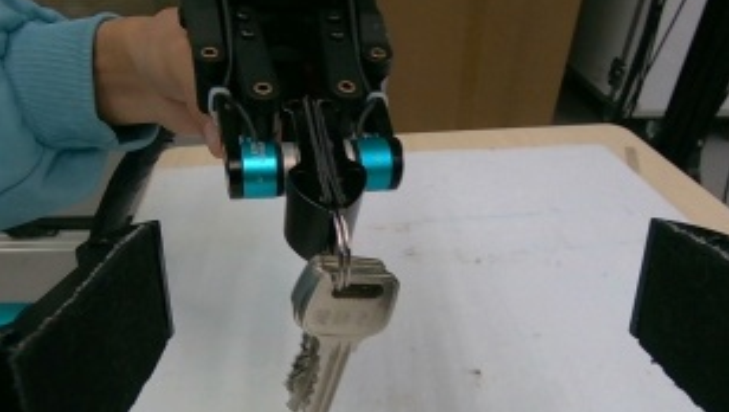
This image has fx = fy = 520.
Looking at this photo, what's the depth of the surface at (446, 41)? [feet]
6.2 feet.
Looking at this photo, what's the depth of the surface at (401, 76)? [feet]
6.4 feet.
Looking at this photo, what's the depth of the surface at (557, 261)? [feet]
1.4 feet.
